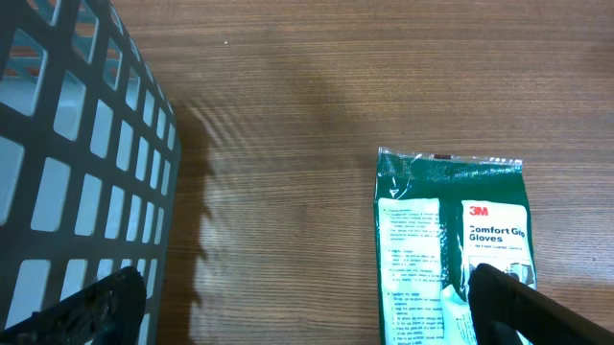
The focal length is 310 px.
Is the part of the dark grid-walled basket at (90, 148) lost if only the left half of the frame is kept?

No

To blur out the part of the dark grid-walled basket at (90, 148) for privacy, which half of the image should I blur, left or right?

Left

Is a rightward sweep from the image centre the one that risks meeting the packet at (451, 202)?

Yes

